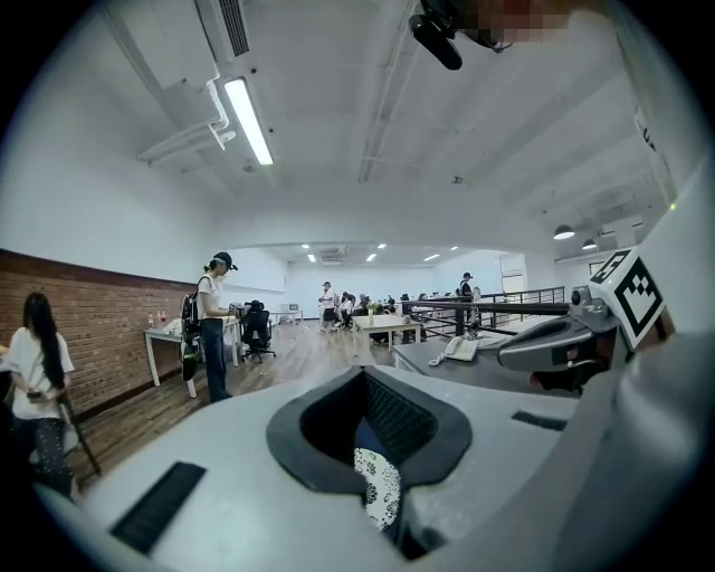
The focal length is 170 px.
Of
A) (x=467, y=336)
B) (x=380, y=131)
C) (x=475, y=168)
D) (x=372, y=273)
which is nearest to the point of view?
(x=467, y=336)

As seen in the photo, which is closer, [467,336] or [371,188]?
[467,336]

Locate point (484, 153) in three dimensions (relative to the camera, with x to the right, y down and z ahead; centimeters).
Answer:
(231.0, -239.2, 217.4)

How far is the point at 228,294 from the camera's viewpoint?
3.222 meters

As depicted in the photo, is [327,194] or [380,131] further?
[327,194]

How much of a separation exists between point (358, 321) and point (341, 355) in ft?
3.140

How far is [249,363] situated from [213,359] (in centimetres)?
159.0

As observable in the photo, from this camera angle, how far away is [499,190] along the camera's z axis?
3.137 meters

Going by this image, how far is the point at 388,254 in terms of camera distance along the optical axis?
5.017 metres

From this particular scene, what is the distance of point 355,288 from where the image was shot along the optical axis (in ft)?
18.041

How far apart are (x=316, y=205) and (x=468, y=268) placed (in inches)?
184.47

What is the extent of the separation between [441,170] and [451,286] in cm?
339.1

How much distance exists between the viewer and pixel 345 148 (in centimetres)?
227.4

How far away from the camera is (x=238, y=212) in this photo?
106.60 inches

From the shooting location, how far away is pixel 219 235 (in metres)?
2.653

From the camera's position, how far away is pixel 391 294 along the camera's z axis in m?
5.383

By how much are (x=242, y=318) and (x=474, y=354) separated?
329.0 centimetres

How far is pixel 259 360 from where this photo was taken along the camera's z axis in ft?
8.970

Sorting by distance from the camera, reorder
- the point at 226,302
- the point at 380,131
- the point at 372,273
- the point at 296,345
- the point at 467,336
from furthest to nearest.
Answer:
the point at 372,273
the point at 296,345
the point at 226,302
the point at 380,131
the point at 467,336

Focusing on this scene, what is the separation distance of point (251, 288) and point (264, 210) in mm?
2456

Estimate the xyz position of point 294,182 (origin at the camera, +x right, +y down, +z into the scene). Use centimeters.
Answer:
(-121.5, -197.0, 286.2)

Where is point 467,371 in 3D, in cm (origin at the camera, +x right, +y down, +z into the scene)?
(55.0, 43.5, 70.2)
